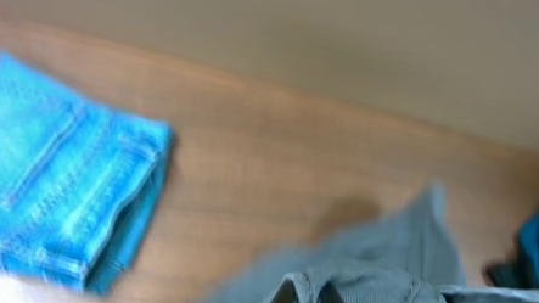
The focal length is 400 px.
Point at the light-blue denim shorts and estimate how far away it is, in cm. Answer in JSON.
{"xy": [44, 164], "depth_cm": 44.6}
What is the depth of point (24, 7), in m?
0.519
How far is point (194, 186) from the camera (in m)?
0.549
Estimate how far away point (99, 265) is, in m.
0.447
